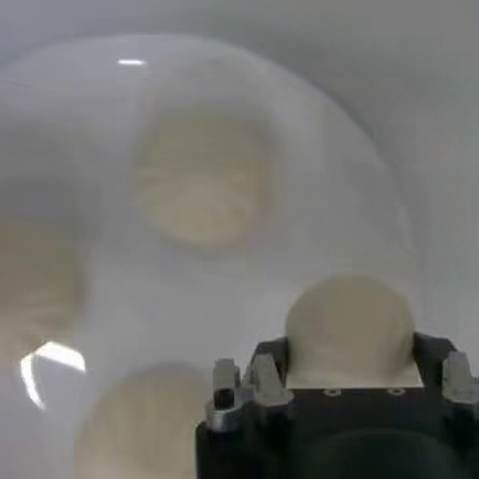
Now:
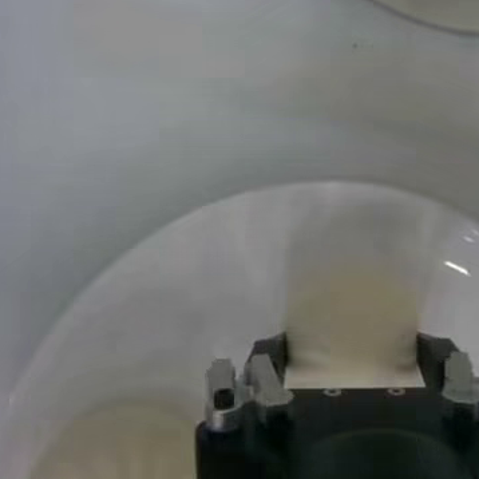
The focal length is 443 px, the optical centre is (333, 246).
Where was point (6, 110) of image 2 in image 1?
out of view
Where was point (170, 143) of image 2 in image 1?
out of view
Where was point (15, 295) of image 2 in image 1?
out of view
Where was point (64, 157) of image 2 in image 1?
out of view
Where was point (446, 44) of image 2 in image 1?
out of view
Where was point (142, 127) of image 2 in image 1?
out of view
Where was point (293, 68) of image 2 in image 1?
out of view
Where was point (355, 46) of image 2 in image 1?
out of view
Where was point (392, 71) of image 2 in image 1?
out of view
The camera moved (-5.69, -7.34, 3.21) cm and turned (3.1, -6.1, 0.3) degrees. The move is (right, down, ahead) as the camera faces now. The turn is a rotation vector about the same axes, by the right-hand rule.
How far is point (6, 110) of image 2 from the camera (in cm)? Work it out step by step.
Match in image 1: out of view, so can't triangulate
Depth ≈ 20.8 cm
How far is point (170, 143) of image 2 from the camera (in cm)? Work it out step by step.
Match in image 1: out of view, so can't triangulate
Depth ≈ 22.3 cm
